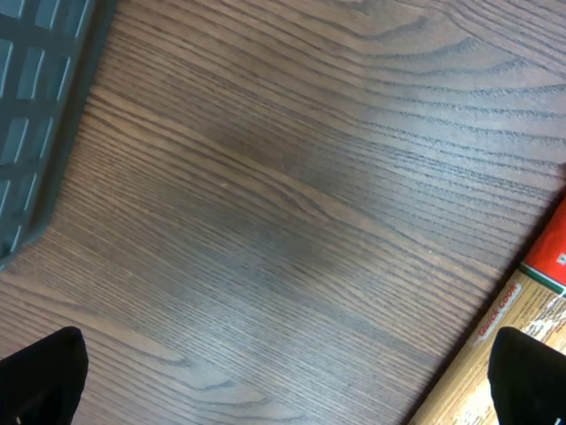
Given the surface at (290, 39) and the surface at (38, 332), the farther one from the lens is the surface at (38, 332).
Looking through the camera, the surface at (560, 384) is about 68 millimetres away.
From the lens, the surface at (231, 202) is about 267 millimetres away.
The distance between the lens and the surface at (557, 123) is 232 millimetres.
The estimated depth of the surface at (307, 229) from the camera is 264 millimetres.
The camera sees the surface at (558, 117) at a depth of 231 millimetres.
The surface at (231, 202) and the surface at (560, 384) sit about 220 millimetres from each other.
